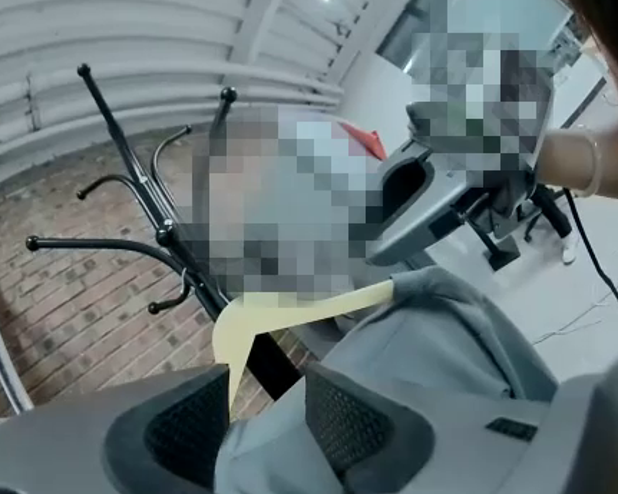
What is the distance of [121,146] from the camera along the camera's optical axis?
26.3 cm

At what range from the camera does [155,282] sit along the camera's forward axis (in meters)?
0.64

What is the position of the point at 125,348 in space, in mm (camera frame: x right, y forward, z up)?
(-551, 472, -315)

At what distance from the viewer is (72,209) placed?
0.56 m

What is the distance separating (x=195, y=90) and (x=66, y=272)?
1.29m

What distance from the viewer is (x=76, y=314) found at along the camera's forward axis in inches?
16.59

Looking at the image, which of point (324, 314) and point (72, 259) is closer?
point (324, 314)

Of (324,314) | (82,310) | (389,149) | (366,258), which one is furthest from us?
(389,149)

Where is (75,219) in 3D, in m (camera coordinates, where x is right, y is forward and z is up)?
(-0.905, 0.552, 0.127)

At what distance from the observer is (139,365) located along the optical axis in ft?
1.55

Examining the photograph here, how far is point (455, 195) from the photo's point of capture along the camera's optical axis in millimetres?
136

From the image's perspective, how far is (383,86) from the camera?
2.54 metres

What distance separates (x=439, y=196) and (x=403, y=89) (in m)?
3.27

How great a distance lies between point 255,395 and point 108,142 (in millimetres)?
1477

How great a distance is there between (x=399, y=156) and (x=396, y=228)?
0.264 feet

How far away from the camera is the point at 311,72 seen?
232.2cm

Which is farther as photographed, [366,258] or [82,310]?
[82,310]
